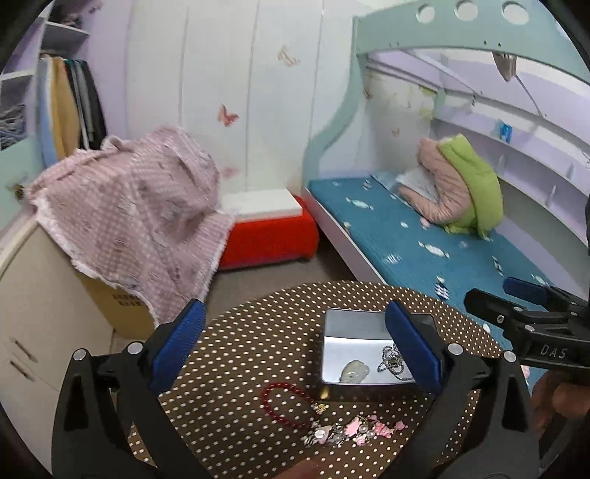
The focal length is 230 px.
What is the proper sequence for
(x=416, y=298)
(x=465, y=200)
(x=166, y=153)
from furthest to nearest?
(x=465, y=200) → (x=166, y=153) → (x=416, y=298)

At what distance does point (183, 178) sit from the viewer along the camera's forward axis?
0.874 metres

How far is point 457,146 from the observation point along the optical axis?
1.004 m

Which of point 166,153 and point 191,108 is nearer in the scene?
point 166,153

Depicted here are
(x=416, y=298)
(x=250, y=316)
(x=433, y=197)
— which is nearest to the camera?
(x=250, y=316)

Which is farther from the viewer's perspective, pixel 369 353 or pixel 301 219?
pixel 301 219

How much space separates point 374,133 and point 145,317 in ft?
5.820

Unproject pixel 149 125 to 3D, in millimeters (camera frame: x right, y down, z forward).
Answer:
(-828, -633, 970)

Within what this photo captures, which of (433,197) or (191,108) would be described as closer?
(191,108)

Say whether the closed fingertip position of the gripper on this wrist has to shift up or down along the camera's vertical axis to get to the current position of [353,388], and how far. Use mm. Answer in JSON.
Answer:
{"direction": "down", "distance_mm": 109}

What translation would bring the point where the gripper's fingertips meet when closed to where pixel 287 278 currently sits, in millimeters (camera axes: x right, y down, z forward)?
(-45, 211, 1215)

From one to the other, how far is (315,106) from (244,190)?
705mm

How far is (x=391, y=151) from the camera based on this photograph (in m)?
1.566

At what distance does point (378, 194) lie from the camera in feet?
4.606

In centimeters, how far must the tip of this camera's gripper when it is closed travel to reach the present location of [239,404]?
17.9

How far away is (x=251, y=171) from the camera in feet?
4.487

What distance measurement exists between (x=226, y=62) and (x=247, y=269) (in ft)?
4.103

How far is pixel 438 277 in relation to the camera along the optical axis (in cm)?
79.0

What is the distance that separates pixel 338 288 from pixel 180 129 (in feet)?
3.958

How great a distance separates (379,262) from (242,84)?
1170 millimetres

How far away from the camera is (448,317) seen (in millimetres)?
304

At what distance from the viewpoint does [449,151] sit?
3.372 feet

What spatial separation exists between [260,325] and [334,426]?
170 millimetres

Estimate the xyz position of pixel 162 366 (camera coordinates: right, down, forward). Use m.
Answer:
(-0.049, 0.048, 0.063)

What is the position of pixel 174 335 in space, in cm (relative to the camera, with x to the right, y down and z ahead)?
(-4.9, 4.0, 7.7)

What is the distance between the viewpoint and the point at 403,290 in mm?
361

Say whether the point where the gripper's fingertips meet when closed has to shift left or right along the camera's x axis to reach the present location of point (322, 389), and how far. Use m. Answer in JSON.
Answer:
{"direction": "right", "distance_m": 0.027}
